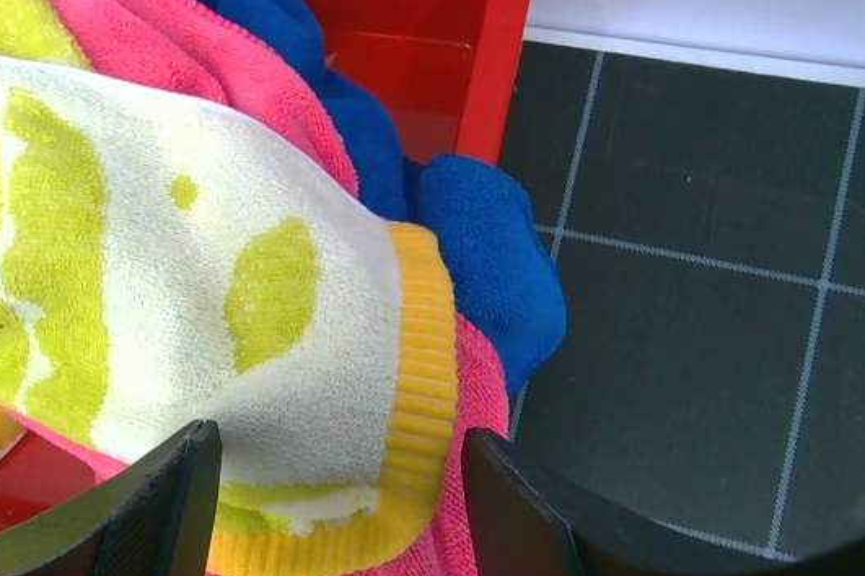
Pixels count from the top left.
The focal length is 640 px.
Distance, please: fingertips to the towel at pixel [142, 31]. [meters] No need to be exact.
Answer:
0.14 m.
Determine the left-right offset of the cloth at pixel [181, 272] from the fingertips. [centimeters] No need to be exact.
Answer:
Left 4 cm.
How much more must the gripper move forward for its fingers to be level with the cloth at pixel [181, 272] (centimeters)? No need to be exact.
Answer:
4 cm.
